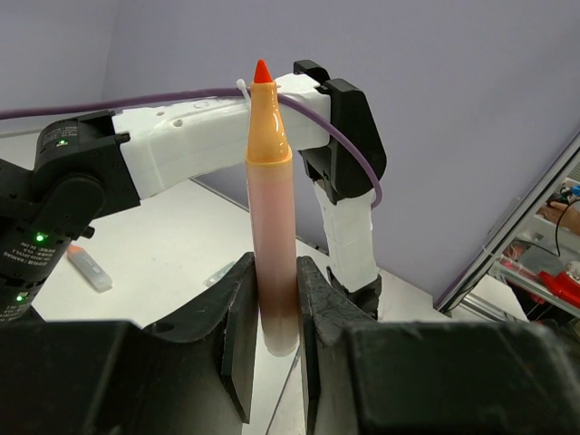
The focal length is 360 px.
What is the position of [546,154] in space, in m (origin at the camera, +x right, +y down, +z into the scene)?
(0.503, -0.135, 0.694)

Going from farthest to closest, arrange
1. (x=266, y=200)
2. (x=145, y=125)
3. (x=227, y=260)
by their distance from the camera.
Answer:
1. (x=227, y=260)
2. (x=145, y=125)
3. (x=266, y=200)

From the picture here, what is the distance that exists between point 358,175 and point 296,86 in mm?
104

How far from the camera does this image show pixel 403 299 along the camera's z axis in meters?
0.81

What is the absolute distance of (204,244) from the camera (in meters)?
0.68

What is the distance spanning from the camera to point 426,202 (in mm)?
795

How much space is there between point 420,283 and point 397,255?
9.4 cm

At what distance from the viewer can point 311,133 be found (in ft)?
1.04

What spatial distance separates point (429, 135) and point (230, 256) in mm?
480

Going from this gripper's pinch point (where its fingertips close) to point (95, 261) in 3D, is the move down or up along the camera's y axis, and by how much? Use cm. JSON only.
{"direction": "down", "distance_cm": 4.1}

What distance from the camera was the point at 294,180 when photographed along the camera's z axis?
2.840 ft

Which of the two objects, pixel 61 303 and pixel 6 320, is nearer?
pixel 6 320

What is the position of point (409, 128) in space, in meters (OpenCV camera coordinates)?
(0.247, -0.200, 0.749)

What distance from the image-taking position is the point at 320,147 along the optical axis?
34.6cm

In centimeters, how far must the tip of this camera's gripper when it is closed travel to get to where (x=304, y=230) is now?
75.6

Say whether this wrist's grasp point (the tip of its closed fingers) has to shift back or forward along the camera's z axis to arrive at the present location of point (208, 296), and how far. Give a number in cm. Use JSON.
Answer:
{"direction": "back", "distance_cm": 5.4}

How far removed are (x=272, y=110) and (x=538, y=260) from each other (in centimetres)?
156.9

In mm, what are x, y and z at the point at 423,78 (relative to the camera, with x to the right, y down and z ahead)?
(263, -289, 707)

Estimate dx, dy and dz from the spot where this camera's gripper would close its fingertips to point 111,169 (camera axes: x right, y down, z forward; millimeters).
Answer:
(-123, -54, 103)

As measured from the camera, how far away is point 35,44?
0.70 meters

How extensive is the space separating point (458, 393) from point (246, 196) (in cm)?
89.7

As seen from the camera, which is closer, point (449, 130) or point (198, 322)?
point (198, 322)

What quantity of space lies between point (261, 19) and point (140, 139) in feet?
2.04

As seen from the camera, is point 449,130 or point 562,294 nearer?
point 449,130

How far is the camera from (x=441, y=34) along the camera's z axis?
0.67 metres

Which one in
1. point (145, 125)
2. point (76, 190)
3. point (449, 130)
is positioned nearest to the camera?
point (76, 190)

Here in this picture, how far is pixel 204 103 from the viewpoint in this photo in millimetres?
299
